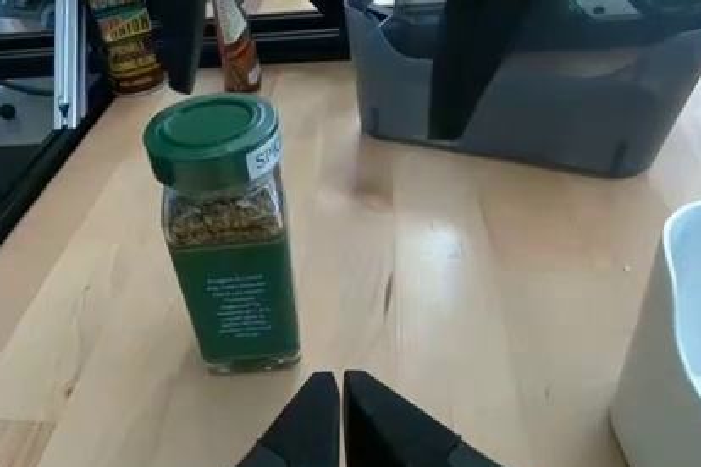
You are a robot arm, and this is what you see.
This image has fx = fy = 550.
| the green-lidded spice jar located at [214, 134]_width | 41 mm |
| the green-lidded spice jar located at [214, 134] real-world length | 111 mm |
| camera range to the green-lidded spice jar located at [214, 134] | 173 mm |
